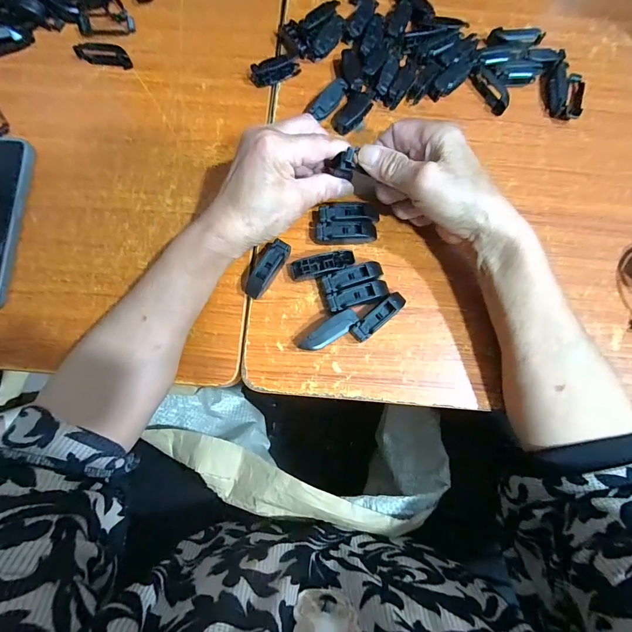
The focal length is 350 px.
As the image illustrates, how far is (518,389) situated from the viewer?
276 mm

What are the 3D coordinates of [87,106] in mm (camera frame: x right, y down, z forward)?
(-233, -213, 361)

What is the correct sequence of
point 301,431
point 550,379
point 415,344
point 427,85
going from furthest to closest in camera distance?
point 301,431 > point 427,85 > point 415,344 > point 550,379

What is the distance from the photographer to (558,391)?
0.256 m

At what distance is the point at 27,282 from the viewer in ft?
1.056

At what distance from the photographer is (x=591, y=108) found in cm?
36.6

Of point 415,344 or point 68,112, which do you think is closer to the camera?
point 415,344

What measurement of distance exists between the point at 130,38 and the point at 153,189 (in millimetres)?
180

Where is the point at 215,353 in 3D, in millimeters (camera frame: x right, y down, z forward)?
(-88, 33, 309)

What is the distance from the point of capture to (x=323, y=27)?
359mm

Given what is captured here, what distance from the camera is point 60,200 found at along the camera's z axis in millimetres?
339

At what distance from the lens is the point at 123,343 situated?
26.0cm

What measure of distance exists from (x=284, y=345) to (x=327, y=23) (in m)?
0.330

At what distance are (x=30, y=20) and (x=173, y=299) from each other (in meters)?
0.359

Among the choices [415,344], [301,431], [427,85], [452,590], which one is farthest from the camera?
[301,431]

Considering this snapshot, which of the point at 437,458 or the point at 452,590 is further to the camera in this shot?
the point at 437,458

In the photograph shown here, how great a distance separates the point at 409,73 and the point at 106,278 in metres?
0.354

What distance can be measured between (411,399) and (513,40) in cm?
38.4

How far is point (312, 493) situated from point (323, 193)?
260 millimetres

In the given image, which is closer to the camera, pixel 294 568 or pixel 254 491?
pixel 294 568

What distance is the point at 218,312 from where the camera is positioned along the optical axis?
0.315 metres

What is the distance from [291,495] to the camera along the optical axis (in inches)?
12.15

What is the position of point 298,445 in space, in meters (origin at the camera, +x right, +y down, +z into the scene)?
(-0.031, 0.225, 0.613)
